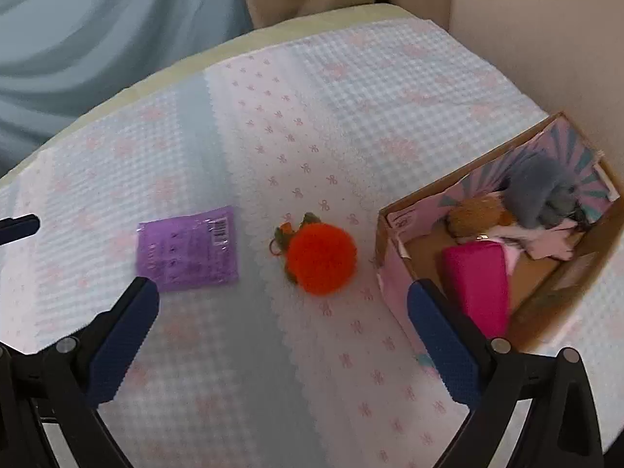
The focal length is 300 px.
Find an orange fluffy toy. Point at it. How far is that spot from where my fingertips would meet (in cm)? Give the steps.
Where the fingertips would meet: pixel (283, 278), depth ~ 12.9 cm
Orange fluffy toy: pixel (321, 251), depth ~ 28.7 cm
Ahead = object depth - fingertip depth = 28.7 - 12.9 = 15.8 cm
Right of the fingertips ~ 3.9 cm
Down from the fingertips ~ 1.7 cm
Total distance = sqrt(ahead**2 + right**2 + down**2) = sqrt(15.8**2 + 3.9**2 + 1.7**2) = 16.4 cm
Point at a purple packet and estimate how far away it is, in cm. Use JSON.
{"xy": [187, 251], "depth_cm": 36.6}
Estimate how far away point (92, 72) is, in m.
0.735
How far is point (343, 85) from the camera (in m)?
0.473
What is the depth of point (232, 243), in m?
0.360
